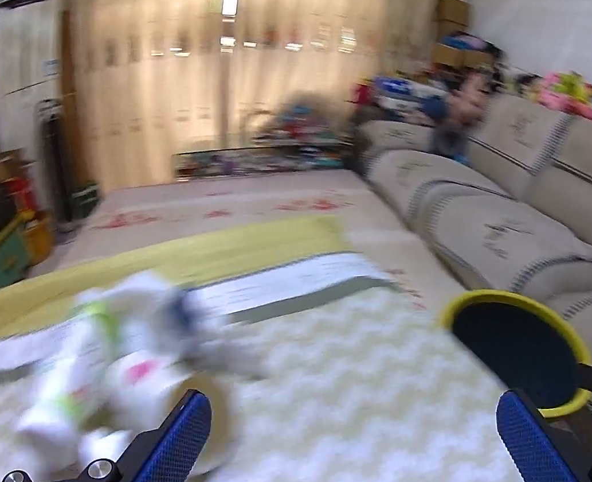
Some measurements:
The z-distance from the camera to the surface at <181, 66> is 2.38m.
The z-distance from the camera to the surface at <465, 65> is 2.04m.
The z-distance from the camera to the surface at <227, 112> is 2.67m.
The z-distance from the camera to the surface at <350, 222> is 1.74m.
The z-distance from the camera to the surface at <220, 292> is 0.37m.
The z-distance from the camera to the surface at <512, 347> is 0.46m.
